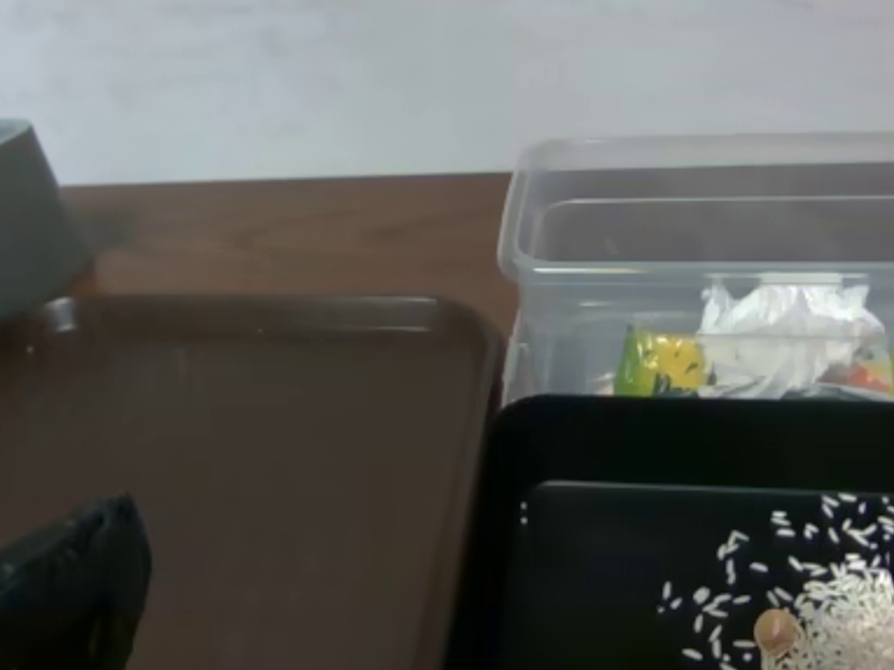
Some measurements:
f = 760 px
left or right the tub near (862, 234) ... Right
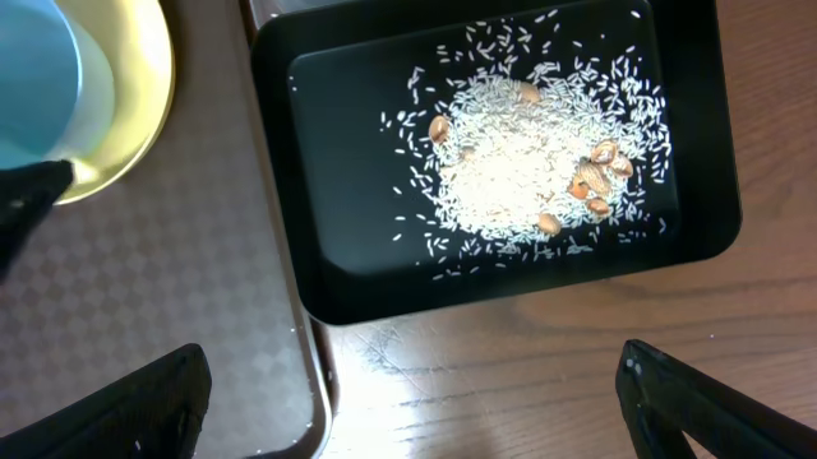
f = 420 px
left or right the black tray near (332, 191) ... Left
